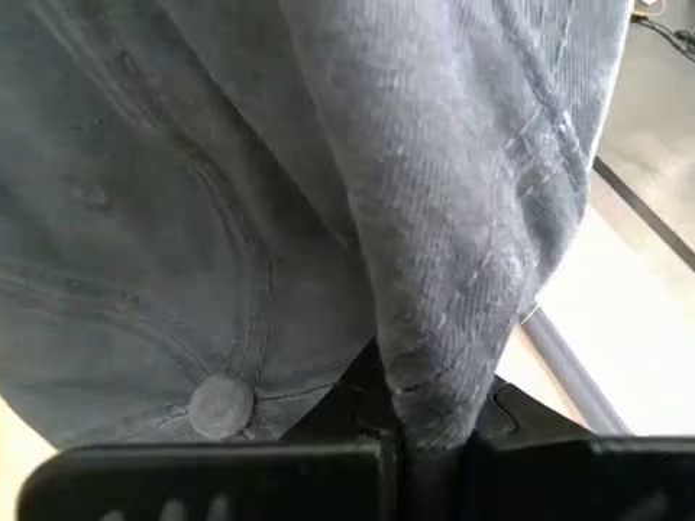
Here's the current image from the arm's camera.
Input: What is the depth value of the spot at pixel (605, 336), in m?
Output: Around 0.476 m
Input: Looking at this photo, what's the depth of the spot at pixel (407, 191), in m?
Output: Around 0.070 m
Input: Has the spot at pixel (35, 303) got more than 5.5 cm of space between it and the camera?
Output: Yep
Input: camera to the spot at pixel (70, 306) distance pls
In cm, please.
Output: Around 12.1 cm
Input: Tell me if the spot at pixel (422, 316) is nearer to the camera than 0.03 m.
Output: Nope
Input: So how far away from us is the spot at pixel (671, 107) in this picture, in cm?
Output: Around 220.0 cm
